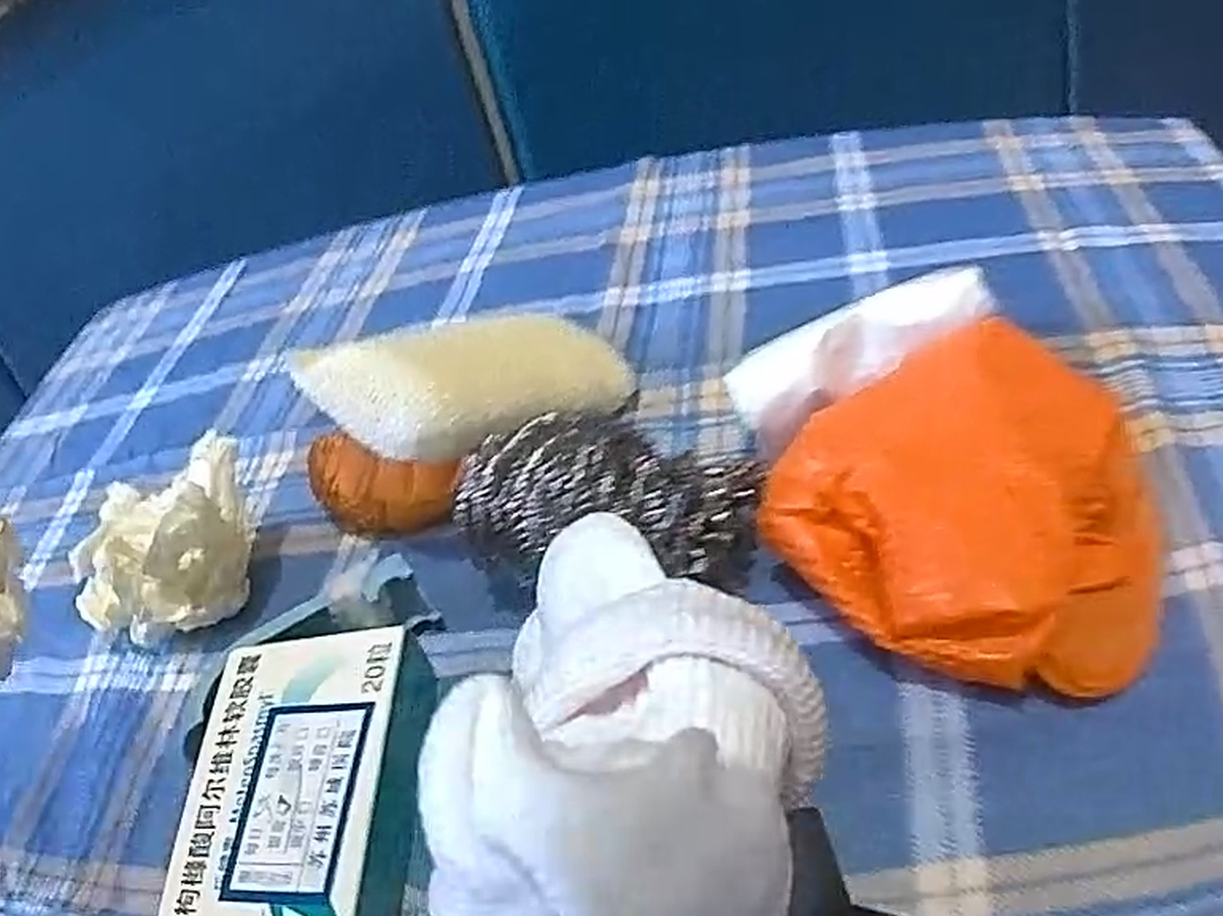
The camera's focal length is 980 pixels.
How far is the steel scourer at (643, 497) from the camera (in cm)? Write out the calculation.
Actual span ≈ 6.7 cm
Edges: (459, 479), (756, 508)
Span in the image = √((756 − 459)² + (508 − 479)²) = 298 px
Depth = focal length × actual span ÷ span in the image = 980 × 6.7 ÷ 298 = 22.0 cm
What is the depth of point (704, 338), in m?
0.300
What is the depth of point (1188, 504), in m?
0.210
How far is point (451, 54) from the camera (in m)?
0.539
